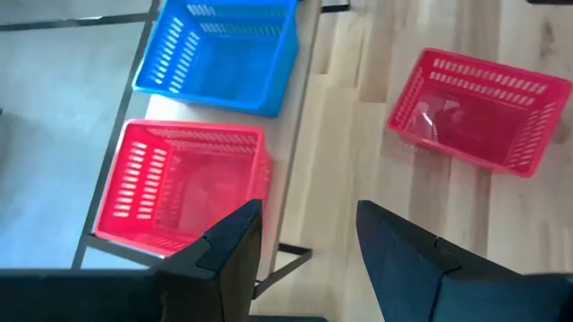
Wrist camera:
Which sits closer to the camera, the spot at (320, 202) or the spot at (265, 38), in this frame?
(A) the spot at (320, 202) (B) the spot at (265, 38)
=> (B) the spot at (265, 38)
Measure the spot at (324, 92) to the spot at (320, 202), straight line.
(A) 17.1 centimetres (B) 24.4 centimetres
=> (A) 17.1 centimetres
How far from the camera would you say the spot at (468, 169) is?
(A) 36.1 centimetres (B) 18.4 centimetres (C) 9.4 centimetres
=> (A) 36.1 centimetres
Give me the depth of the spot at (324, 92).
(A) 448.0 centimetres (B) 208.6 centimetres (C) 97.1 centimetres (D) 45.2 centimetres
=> (D) 45.2 centimetres
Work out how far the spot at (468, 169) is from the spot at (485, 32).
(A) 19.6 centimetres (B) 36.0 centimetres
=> (A) 19.6 centimetres
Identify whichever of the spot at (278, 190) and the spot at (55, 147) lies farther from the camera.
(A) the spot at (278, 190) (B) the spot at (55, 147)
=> (B) the spot at (55, 147)
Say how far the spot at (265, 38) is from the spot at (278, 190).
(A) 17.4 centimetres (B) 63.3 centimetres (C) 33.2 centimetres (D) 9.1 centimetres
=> (A) 17.4 centimetres
